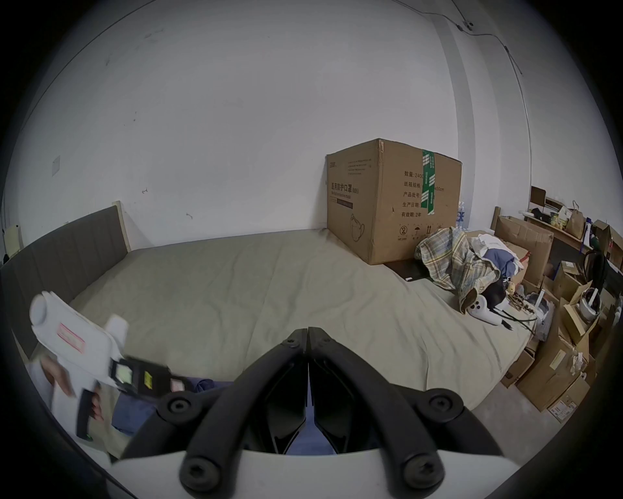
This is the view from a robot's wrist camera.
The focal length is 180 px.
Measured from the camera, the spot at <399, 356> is 0.32 m away.
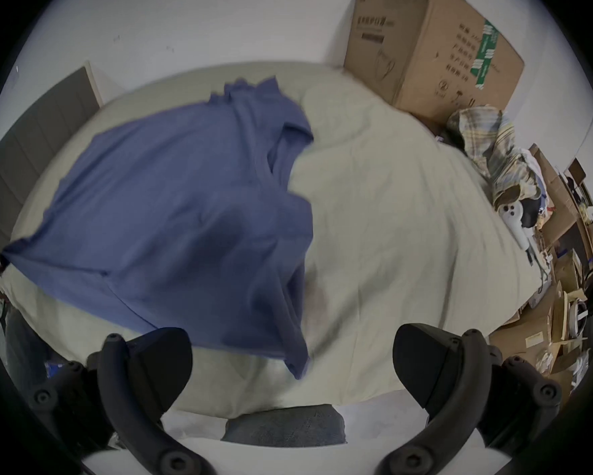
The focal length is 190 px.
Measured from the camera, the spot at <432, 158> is 0.31 m away.
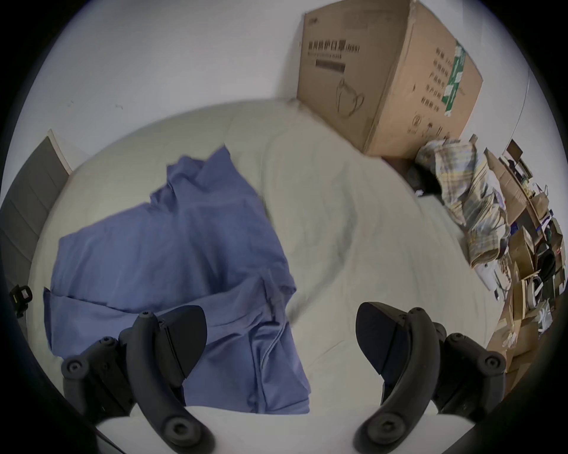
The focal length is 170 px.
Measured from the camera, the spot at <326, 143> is 0.40 m away.
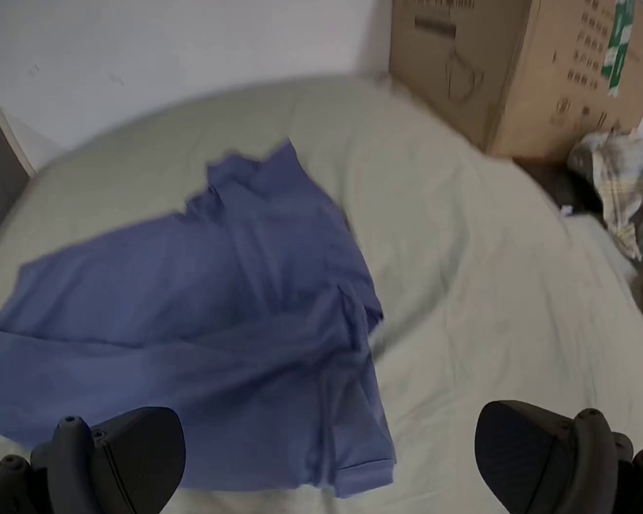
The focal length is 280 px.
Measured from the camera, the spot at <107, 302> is 0.25 m away.
